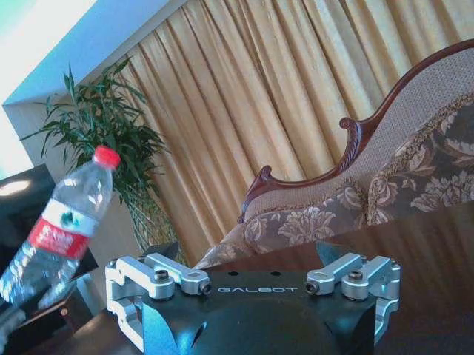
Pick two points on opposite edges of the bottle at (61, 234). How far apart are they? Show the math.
Actual span ≈ 21.5 cm
Edge pixels: (18, 306), (113, 150)
Apparent span = √((113 - 18)² + (306 - 150)²) = 183 px
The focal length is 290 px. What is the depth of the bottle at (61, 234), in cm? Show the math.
Distance = focal length · actual span / apparent span = 290 · 21.5 / 183 = 34.1 cm
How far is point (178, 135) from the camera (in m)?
2.705
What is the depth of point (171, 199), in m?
2.928
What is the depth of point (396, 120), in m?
1.475
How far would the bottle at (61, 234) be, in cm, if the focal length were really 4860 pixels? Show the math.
Distance = focal length · actual span / apparent span = 4860 · 21.5 / 183 = 571.0 cm
